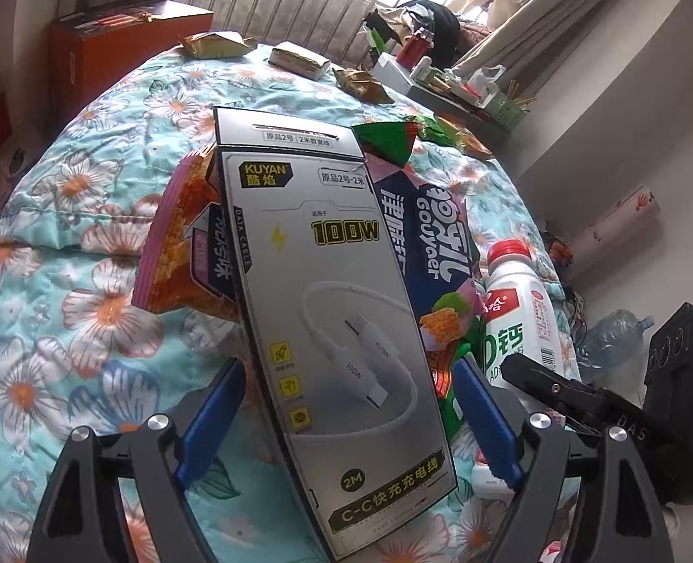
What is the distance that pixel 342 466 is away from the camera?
0.106 meters

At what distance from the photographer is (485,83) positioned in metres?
1.024

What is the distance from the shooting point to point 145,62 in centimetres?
24.4

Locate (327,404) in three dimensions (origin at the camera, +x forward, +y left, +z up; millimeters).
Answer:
(109, 7, -47)

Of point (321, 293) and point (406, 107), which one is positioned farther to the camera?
point (406, 107)

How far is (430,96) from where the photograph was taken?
91.3cm

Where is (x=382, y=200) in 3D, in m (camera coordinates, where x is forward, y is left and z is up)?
(0.197, -0.024, 0.054)

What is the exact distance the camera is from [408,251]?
19.4 centimetres

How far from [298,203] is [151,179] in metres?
0.130

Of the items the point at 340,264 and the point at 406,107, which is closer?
the point at 340,264

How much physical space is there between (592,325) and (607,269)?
0.339 metres

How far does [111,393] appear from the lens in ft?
0.357

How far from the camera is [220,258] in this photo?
12.3 centimetres

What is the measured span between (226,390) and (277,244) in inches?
2.22

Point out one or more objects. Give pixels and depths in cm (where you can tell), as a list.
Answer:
- orange cabinet (126, 32)
- water jug (615, 333)
- silver cable box (329, 289)
- flowered bed (77, 215)
- cluttered grey side table (447, 91): 98.8 cm

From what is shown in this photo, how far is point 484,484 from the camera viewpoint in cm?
14.2

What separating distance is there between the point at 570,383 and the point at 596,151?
1.603 m

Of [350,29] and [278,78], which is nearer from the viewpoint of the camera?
[278,78]
